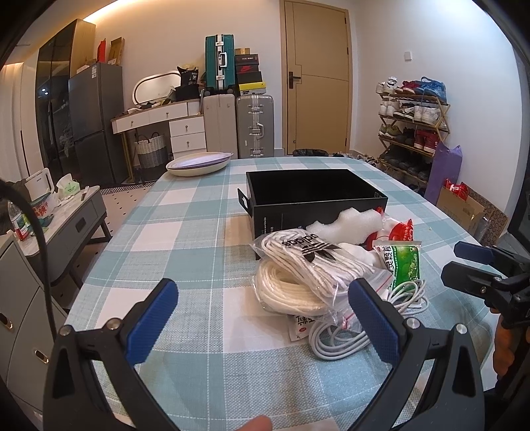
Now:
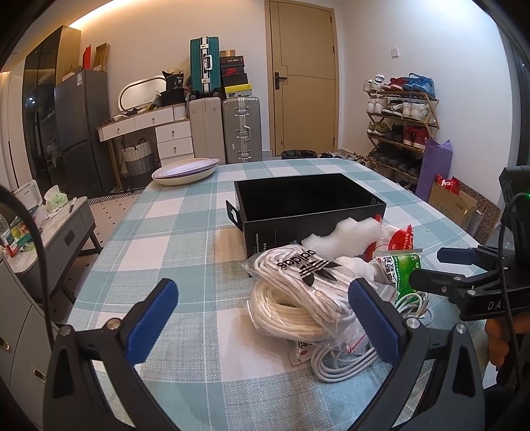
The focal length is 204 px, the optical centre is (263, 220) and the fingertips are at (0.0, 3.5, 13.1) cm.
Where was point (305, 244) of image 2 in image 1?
[309, 229]
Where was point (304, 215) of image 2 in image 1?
[310, 203]
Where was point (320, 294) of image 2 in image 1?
[319, 270]
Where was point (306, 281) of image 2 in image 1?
[307, 258]
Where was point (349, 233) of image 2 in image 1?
[351, 222]
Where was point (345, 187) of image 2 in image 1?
[351, 182]
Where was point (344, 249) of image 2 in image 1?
[346, 236]
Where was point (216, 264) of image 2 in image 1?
[225, 247]
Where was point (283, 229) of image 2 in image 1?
[289, 215]
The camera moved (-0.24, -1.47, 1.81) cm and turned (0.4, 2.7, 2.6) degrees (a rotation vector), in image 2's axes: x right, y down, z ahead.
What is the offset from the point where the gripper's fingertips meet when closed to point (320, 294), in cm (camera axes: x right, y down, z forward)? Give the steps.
Match in image 1: (319, 270)
Lens distortion: too large to triangulate
Depth ≈ 13.3 cm
Right of the camera ≈ 4.0 cm
Down from the camera ≈ 5.2 cm
Offset = (right, down, depth) - fingertips = (4.0, 5.2, 13.3) - (0.0, 3.5, 13.1) = (4.0, 1.7, 0.2) cm
Between the fingers? maybe
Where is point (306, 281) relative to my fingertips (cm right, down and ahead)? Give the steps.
Match in image 1: (307, 258)
Lens distortion: small
With the camera's turn undone = (307, 258) rotated by (-0.4, -2.7, -2.6) degrees = (299, 257)
Disparity in y = 257 - 281 = -24 px
Pixels from centre = 257 - 220 = 37 px
Depth = (focal length · move down - pixels from centre · move ahead) / disparity = (204 · (-1.47) - 37 · 1.81) / (-24) = (-299.88 - 66.97) / (-24) = -366.85 / (-24) = 15.3 cm
Right of the camera ≈ 3.4 cm
Down from the camera ≈ 4.8 cm
Offset = (right, down, depth) - fingertips = (3.4, 4.8, 15.3) - (0.0, 3.5, 13.1) = (3.4, 1.3, 2.2) cm
Between the fingers? no
